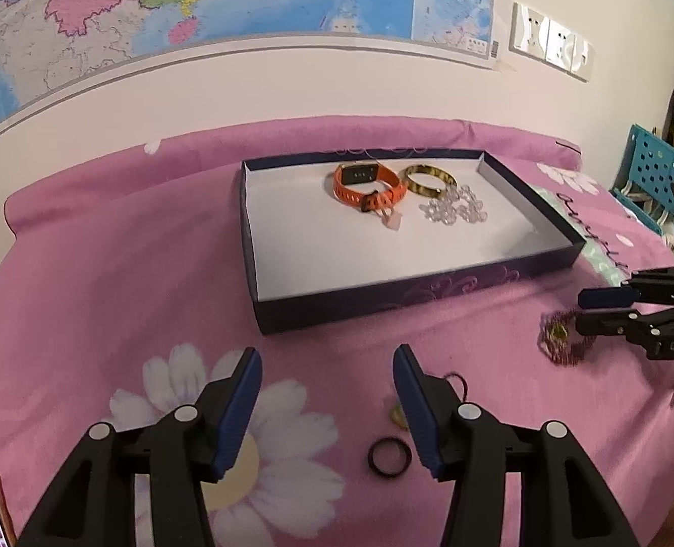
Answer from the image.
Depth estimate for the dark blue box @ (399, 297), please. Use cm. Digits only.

19.0

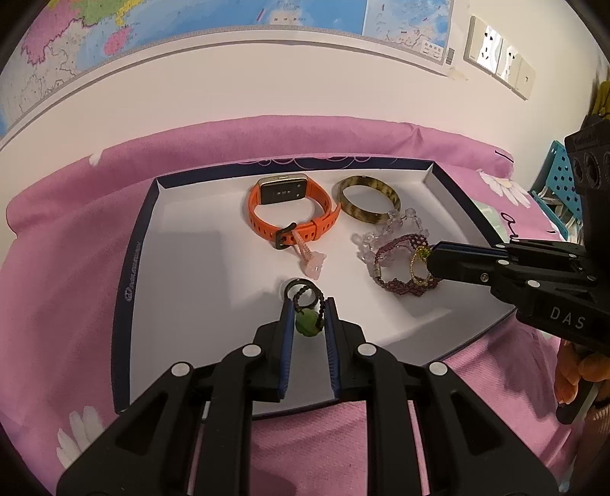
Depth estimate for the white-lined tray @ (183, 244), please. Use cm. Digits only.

16.3

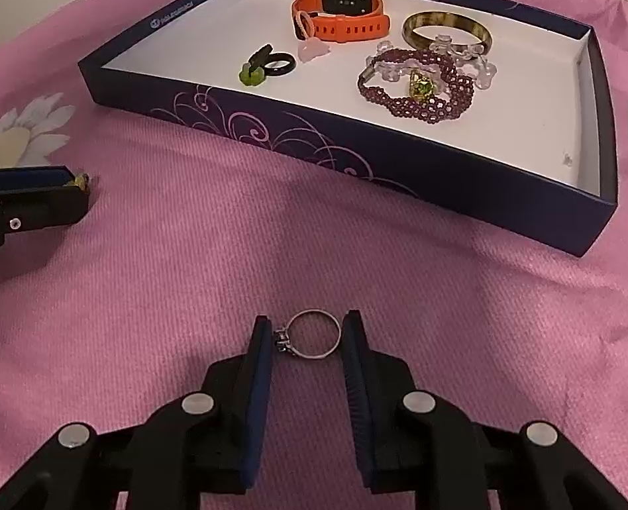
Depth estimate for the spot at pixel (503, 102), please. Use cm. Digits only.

19.5

